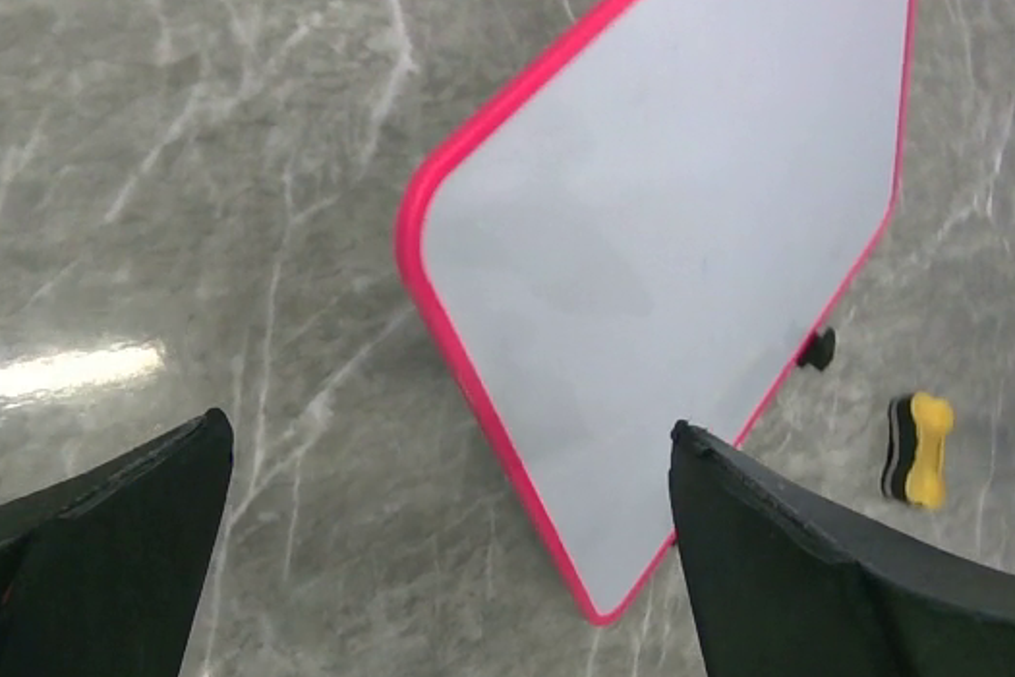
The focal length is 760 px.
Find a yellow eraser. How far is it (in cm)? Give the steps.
Pixel: (921, 418)
Edges: (912, 504), (924, 392)
Span in pixels = √((924 − 912)² + (504 − 392)²) = 113 px
True span ≈ 7.4 cm
Depth = focal length × true span / span in pixels = 760 × 7.4 / 113 = 49.8 cm
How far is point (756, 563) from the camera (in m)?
0.104
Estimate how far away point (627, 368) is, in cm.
30.3
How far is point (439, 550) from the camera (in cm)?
38.5
